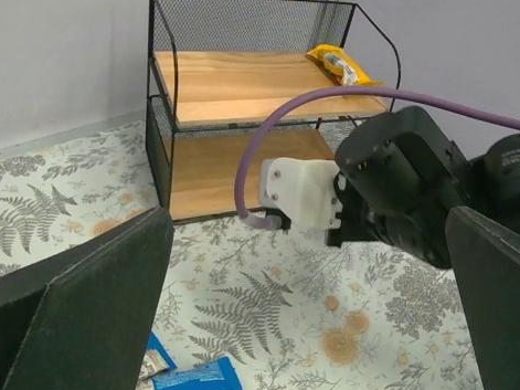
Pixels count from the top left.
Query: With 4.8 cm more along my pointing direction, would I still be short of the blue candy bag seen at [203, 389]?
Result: Nope
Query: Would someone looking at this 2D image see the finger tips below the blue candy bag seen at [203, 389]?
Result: Nope.
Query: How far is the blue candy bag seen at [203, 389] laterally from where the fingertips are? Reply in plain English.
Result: Looks like 10.9 cm to the left.
